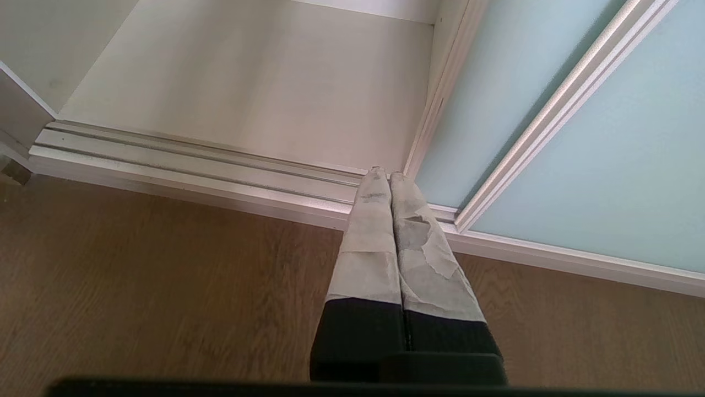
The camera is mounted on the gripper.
**Question:** Estimate depth: the wooden floor at (166, 275). I need it in m. Digits only.
**Answer:** 0.639

**Question:** How far off is the floor track at (193, 160) from whoever took this picture (m)? Digits only.
**Answer:** 0.674

